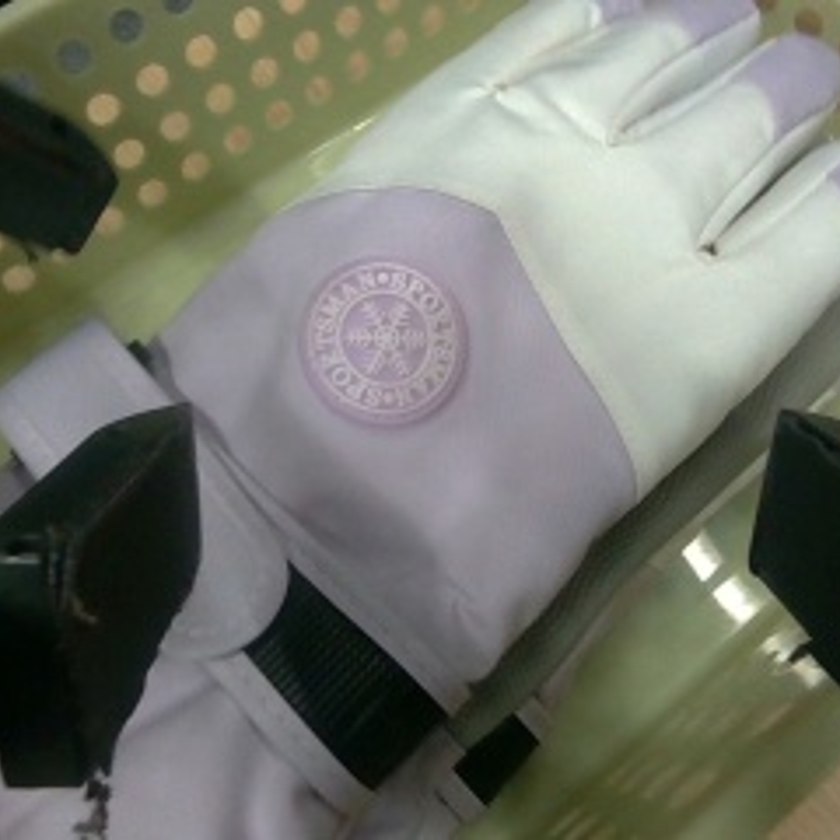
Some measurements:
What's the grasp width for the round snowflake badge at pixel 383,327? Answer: ~0.03 meters
